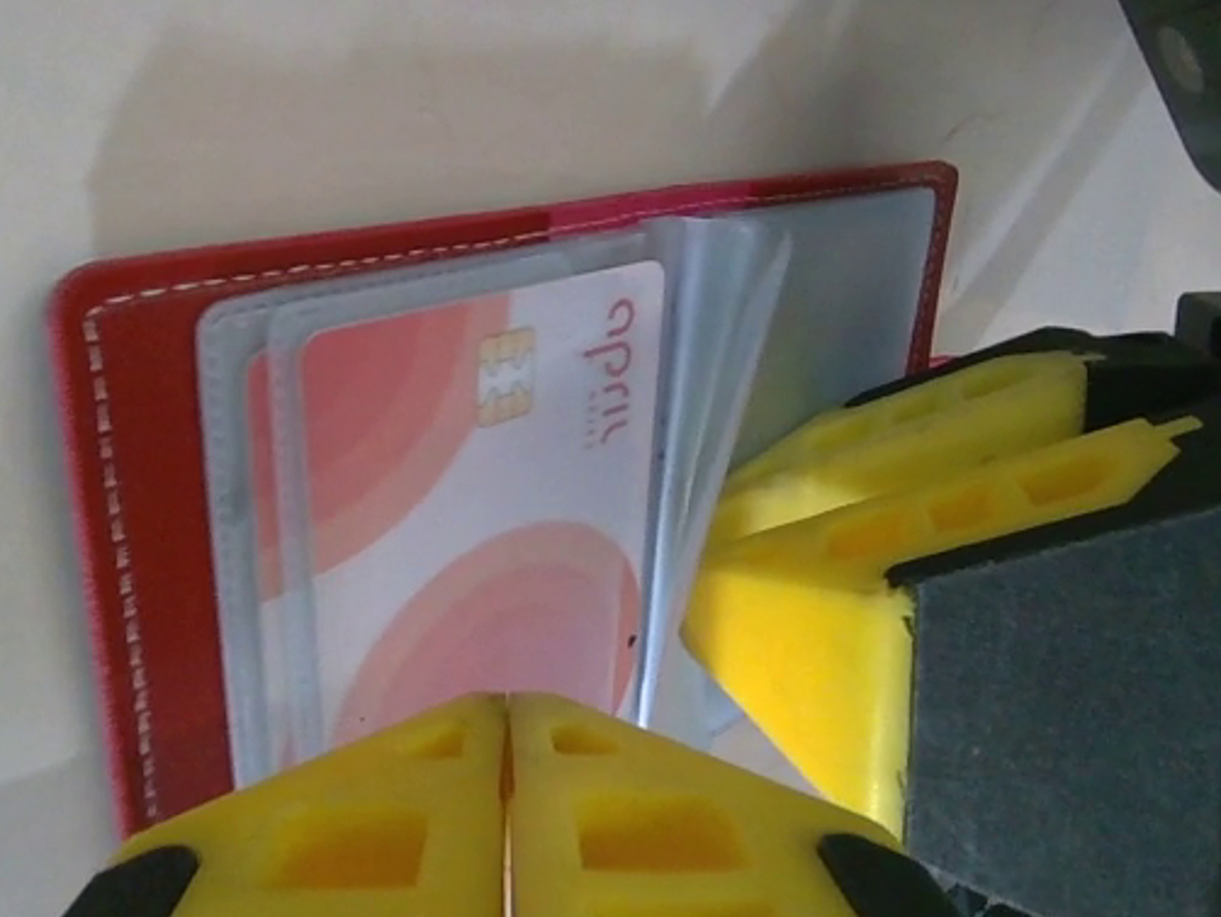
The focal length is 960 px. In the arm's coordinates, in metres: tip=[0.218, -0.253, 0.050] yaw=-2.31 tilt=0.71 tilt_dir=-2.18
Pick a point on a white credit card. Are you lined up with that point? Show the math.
White credit card: at (470, 487)
Spot straight below the gripper: (366, 627)
Gap right in the picture ≈ 0.015 m
Gap up in the picture ≈ 0.013 m
Picture right, in the arm's axes = (cos(yaw), sin(yaw)) = (cos(-2.31), sin(-2.31)) = (-0.674, -0.739)
Picture up, in the arm's axes = (-sin(yaw), cos(yaw)) = (0.739, -0.674)
Move = gap right × picture right + gap up × picture up = 0.015 × (-0.674, -0.739) + 0.013 × (0.739, -0.674) = (-0.001, -0.020) m
New position = tip + move = (0.218, -0.253) + (-0.001, -0.020) = (0.217, -0.273) m
Length of the move = √((-0.001)² + (-0.020)²) = 0.02002 m
Lined up (within 0.02 m)? 0.02002 ≥ 0.02, so no
